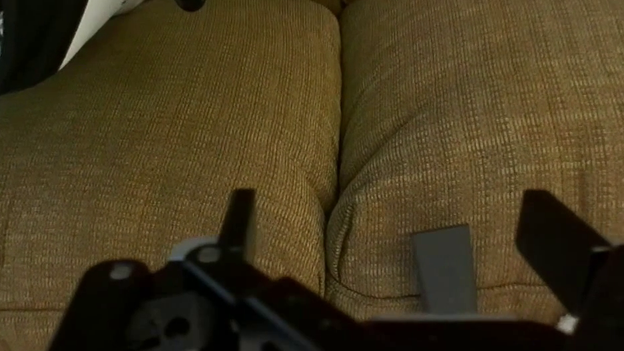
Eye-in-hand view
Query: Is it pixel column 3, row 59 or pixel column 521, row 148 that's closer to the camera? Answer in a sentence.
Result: Pixel column 3, row 59 is nearer the lens.
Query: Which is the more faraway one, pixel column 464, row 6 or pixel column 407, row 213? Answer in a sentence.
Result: Pixel column 464, row 6 is further away.
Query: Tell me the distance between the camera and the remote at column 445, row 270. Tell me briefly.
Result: Approximately 41.9 centimetres.
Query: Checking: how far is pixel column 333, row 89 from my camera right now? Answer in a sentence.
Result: Its depth is about 56.1 centimetres.
